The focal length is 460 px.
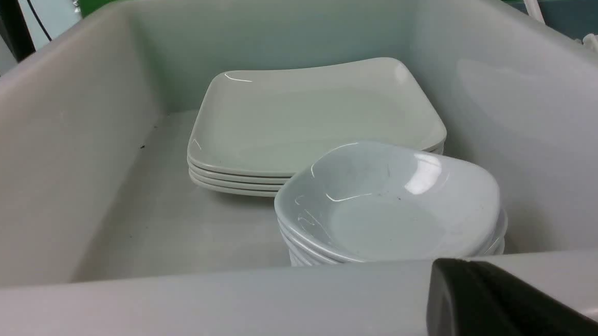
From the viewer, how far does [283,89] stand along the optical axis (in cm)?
53.6

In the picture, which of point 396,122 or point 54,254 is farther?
point 396,122

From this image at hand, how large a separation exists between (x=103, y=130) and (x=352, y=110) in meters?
0.249

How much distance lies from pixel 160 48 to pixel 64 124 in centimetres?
22.5

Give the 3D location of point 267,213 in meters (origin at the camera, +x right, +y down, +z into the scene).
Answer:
(-0.028, 0.041, 0.408)

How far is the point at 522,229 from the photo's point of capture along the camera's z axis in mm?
343

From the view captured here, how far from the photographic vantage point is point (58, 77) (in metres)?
0.381

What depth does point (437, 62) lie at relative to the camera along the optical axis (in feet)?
1.659

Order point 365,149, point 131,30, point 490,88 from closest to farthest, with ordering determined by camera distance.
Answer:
point 365,149 < point 490,88 < point 131,30

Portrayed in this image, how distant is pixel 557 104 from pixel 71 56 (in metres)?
0.382

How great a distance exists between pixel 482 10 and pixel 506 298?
36.9 cm

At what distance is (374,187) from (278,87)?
0.255 m

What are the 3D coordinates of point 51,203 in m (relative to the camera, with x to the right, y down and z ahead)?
(-0.187, 0.027, 0.350)

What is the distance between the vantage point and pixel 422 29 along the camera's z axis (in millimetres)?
549

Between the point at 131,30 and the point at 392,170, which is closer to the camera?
the point at 392,170

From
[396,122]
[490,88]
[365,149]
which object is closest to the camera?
[365,149]

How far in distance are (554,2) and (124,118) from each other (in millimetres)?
548

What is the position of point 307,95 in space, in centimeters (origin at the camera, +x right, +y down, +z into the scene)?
(0.9, -8.2, 52.5)

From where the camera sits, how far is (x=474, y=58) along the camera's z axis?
0.418m

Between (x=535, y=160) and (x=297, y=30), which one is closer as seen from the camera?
(x=535, y=160)

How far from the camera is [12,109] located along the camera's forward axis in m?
0.319

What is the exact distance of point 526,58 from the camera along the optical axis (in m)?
0.336

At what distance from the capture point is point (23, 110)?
33.2 cm
